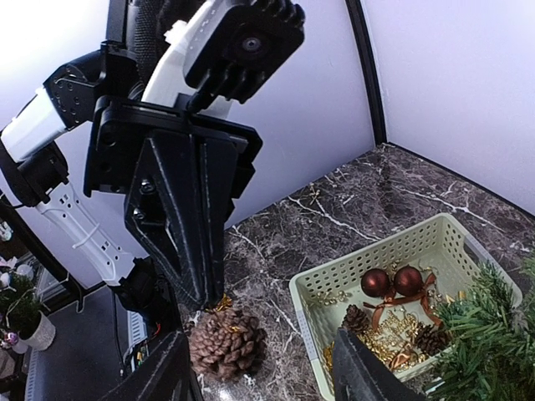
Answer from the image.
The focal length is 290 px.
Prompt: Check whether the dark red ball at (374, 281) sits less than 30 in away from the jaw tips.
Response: yes

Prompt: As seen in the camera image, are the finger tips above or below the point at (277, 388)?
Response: above

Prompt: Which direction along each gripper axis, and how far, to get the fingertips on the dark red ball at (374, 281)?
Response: 7.1 in to the right / 8.2 in down / 10.2 in forward

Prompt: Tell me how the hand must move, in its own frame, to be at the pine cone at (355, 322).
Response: 5.5 in to the right / 9.3 in down / 8.0 in forward

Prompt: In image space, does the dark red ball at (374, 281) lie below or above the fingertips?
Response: above

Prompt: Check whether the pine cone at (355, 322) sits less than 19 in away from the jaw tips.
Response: yes

